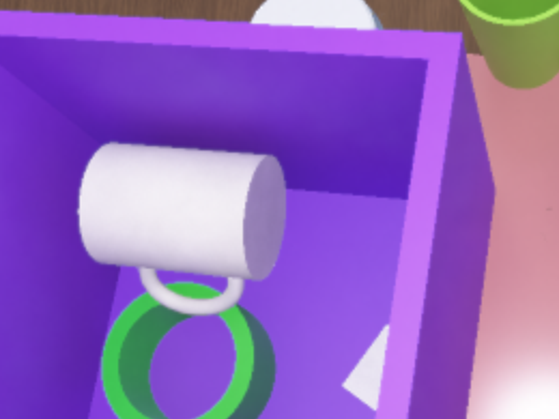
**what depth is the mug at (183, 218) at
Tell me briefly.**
I'd estimate 534 mm.

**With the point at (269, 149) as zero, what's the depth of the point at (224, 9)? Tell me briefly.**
That's about 135 mm.

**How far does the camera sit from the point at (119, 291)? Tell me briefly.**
Its depth is about 680 mm.

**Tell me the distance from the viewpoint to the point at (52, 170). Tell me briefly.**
593 mm, roughly.

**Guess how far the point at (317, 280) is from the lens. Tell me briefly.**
It's about 643 mm away.

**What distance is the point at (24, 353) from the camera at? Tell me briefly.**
Close to 580 mm.

